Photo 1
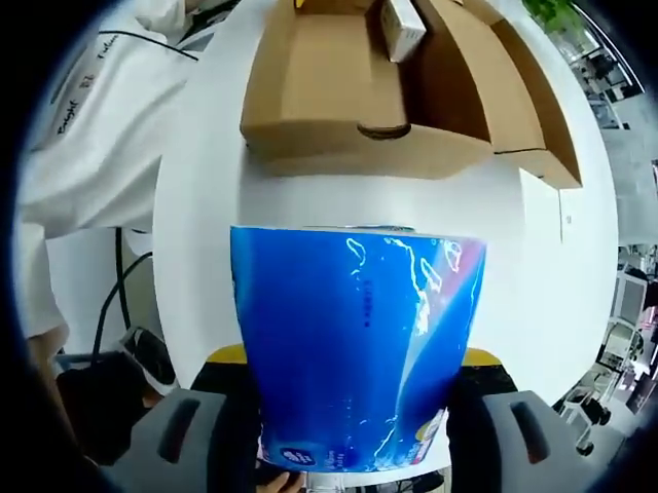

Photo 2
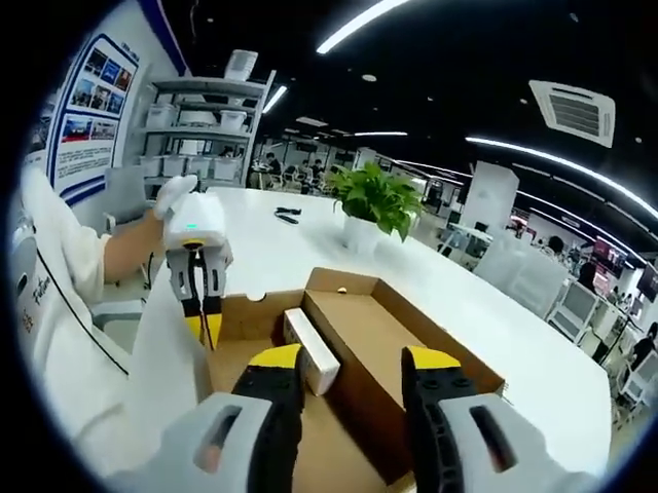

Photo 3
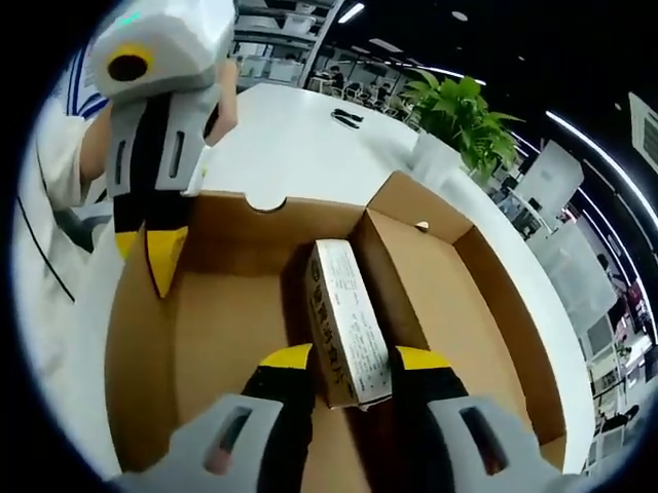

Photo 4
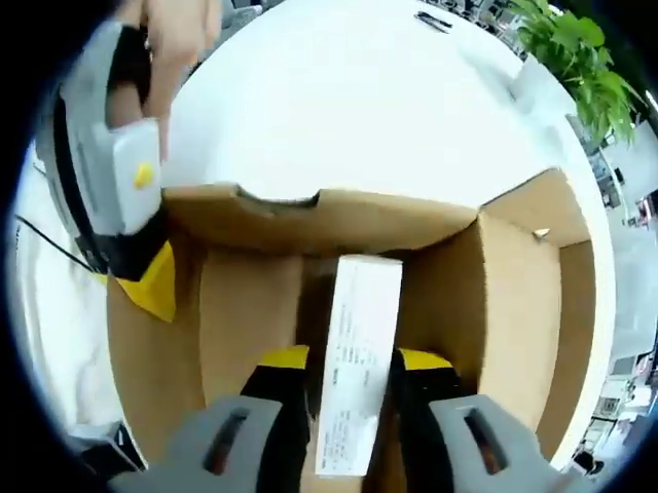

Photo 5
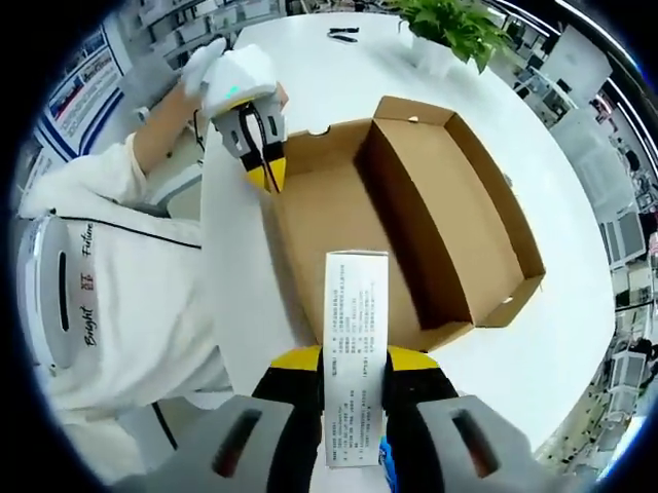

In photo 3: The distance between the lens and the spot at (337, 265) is 5.9 in.
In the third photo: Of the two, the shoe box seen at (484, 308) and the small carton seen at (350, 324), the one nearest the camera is the small carton.
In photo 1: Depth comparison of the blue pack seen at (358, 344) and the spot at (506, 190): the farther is the spot at (506, 190).
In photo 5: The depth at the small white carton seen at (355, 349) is 3.3 in.
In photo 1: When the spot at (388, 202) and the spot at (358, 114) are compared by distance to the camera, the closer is the spot at (358, 114).
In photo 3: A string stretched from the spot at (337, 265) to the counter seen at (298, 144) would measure 14.9 in.
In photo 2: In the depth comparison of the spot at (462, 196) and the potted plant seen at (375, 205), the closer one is the potted plant seen at (375, 205).
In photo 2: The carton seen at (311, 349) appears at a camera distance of 9.6 in.
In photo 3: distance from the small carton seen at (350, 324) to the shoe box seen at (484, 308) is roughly 6.1 in
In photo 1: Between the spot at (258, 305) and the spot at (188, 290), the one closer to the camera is the spot at (258, 305).
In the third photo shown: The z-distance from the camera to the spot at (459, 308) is 5.8 in.
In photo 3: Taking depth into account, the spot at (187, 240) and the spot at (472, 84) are 24.7 in apart.
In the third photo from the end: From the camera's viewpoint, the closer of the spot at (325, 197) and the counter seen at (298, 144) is the spot at (325, 197).
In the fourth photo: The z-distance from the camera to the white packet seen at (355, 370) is 3.2 in.
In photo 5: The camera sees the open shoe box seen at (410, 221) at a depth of 10.3 in.
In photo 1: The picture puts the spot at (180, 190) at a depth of 6.7 in.
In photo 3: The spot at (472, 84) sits 13.7 in from the camera.
